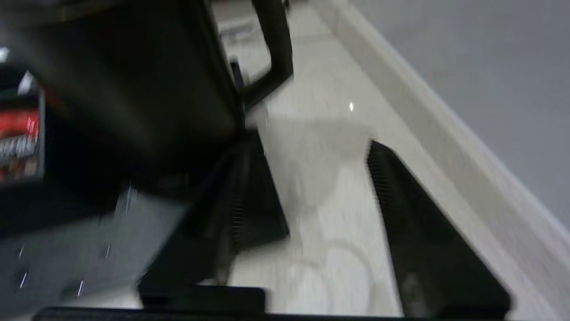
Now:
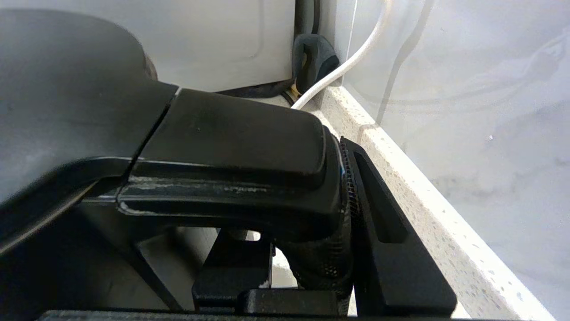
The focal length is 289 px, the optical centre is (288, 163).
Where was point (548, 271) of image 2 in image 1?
[440, 70]
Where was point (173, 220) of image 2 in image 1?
out of view
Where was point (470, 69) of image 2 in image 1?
out of view
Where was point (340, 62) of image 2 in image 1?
out of view
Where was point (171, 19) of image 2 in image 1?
out of view
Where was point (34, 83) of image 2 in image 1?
out of view
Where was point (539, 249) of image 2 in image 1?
[436, 57]
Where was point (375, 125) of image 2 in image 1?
[347, 2]
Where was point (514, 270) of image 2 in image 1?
[425, 79]
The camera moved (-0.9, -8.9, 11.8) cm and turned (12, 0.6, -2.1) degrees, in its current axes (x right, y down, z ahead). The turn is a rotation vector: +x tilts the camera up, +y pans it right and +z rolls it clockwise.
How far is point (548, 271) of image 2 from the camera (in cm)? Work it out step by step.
Same point in image 1: (440, 70)
Lens distortion: small
Without the rotation = (440, 70) rotated by (-12, -0.6, 2.1) degrees = (432, 139)
Shift in y = 139 - 271 = -132 px
Pixels from centre = 139 - 163 = -24 px
Depth = (focal length × move down - pixels from centre × move ahead) / shift = (289 × (-8.9) - (-24) × 11.8) / (-132) = (-2572.1 - (-283.2)) / (-132) = -2288.9 / (-132) = 17.3 cm
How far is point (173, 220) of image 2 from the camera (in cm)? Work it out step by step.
Same point in image 1: out of view, so can't triangulate
Depth ≈ 6.8 cm
